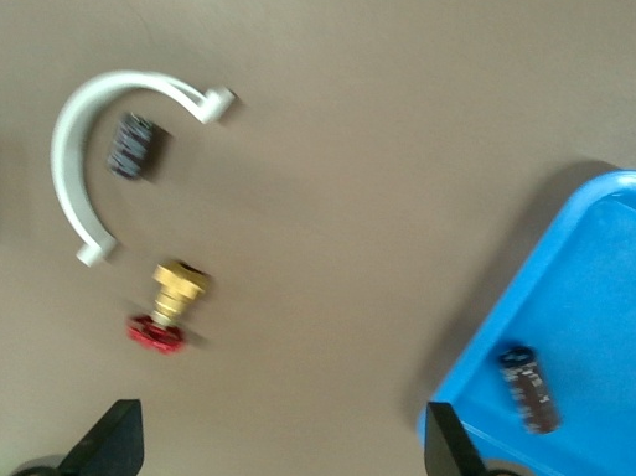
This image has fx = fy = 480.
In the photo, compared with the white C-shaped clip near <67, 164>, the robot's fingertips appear lower.
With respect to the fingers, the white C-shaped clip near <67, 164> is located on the left.
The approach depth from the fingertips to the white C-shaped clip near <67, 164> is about 25.2 cm.
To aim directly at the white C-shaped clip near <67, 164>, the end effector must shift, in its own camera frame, up.
